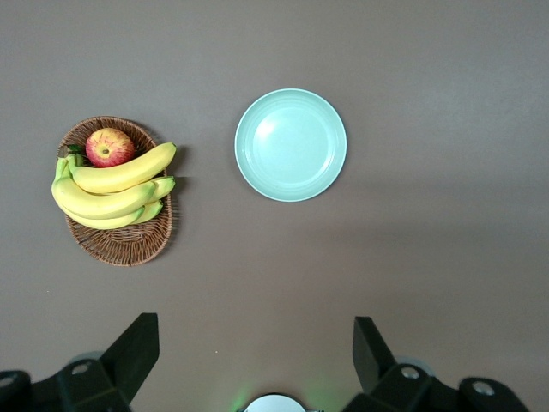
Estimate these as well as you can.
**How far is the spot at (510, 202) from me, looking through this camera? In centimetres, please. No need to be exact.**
63cm

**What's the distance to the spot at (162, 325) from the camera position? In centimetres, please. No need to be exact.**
70cm

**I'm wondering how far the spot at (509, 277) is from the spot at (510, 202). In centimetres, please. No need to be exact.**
15cm

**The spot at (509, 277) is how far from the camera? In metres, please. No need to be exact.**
0.65m

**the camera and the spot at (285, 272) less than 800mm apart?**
yep

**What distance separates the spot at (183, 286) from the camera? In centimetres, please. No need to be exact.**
68cm

